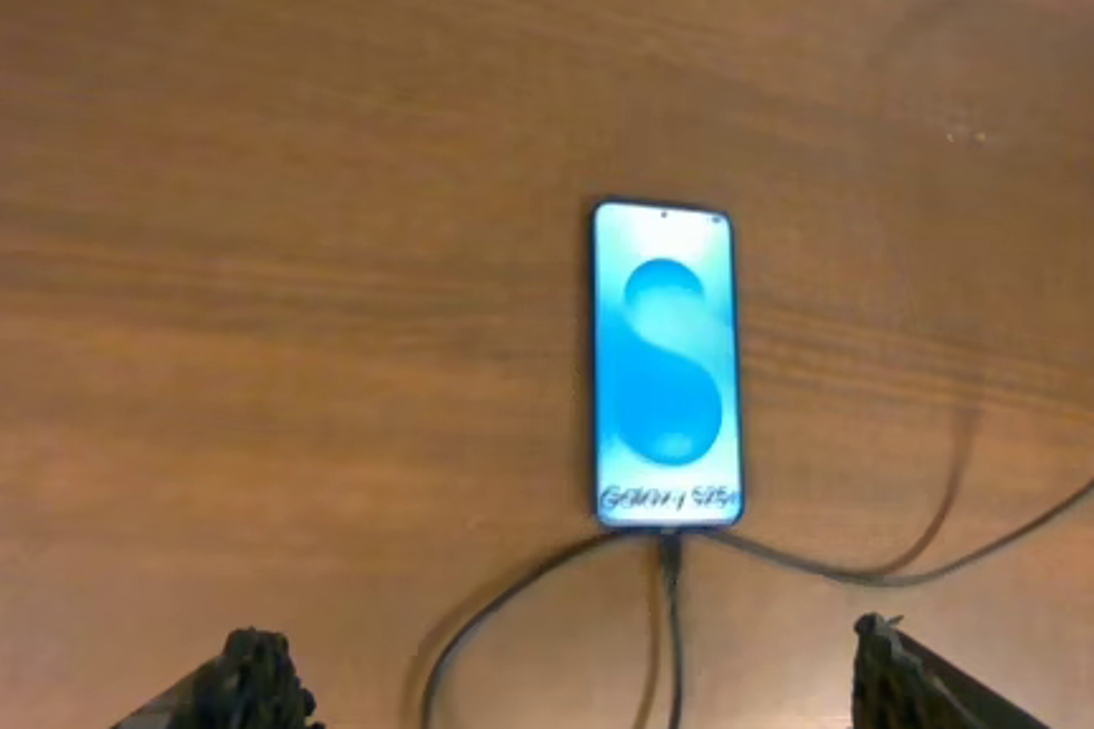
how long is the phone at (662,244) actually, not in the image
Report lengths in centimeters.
15.7cm
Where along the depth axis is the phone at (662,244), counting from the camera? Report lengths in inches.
16.1in
